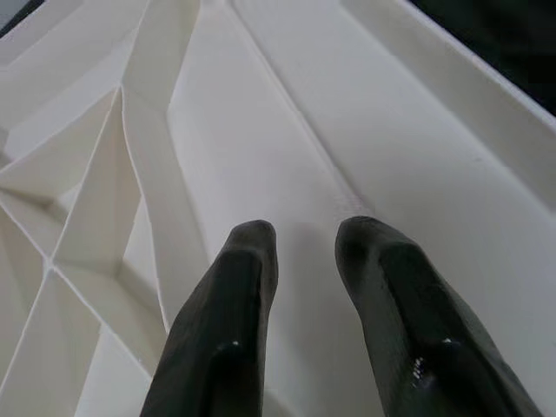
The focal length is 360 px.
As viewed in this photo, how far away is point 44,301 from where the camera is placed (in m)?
0.14

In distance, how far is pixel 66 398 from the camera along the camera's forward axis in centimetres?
14.6

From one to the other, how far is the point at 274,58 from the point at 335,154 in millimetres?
68

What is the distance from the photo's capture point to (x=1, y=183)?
0.565ft

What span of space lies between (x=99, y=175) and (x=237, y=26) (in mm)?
110

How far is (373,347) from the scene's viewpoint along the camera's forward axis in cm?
7.5

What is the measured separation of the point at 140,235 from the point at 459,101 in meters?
0.15

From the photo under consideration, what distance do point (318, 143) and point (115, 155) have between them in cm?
9.7

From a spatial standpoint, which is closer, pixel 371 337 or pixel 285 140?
pixel 371 337

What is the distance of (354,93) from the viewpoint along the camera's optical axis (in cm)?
14.7

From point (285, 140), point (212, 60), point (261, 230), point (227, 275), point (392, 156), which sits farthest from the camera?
point (212, 60)

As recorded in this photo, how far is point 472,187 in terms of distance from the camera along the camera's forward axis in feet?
0.38

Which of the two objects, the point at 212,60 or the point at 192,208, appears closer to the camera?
the point at 192,208

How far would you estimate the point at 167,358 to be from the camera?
0.06 metres

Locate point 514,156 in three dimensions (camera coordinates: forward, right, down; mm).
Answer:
(112, 74, -16)

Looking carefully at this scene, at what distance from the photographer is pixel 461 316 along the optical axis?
60 millimetres

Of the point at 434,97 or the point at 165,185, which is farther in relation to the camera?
the point at 165,185

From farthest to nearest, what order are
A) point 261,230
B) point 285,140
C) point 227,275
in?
point 285,140
point 261,230
point 227,275

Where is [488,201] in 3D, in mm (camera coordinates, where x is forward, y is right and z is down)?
(111, 66, -2)

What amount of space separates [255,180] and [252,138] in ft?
0.08

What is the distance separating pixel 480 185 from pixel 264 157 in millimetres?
87

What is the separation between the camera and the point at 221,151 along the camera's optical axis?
0.569 feet

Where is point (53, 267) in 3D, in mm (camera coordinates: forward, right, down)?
(141, -92, 24)
